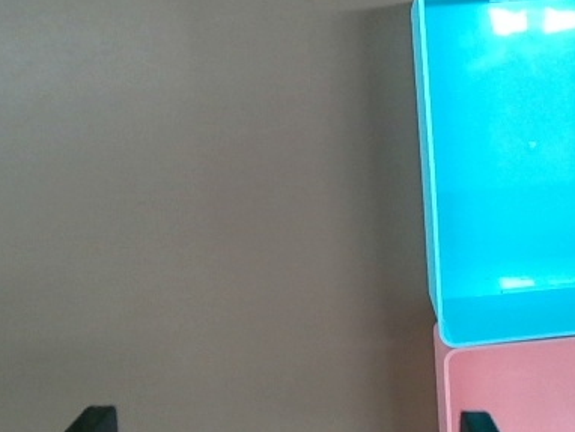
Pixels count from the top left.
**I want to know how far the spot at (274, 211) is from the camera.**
The estimated depth of the spot at (274, 211) from the camera is 58.8 cm.

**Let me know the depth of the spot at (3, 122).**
The camera is separated from the spot at (3, 122) by 59.1 cm.

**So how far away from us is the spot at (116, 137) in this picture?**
The range from the camera to the spot at (116, 137) is 58.7 cm.

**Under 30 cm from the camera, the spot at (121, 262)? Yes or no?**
No

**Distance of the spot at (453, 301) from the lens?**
The z-distance from the camera to the spot at (453, 301) is 58.3 cm.

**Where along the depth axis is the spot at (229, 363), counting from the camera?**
The estimated depth of the spot at (229, 363) from the camera is 61.7 cm.

